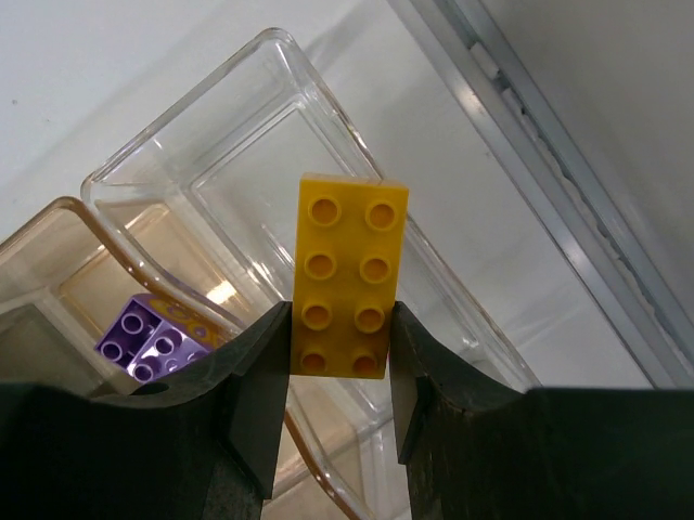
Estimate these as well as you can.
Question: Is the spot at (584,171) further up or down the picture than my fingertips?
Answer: up

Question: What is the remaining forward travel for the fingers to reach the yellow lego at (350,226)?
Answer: 0.5 cm

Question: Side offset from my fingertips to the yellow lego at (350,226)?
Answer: 0.4 cm to the right

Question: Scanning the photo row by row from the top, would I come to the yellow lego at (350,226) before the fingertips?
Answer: yes

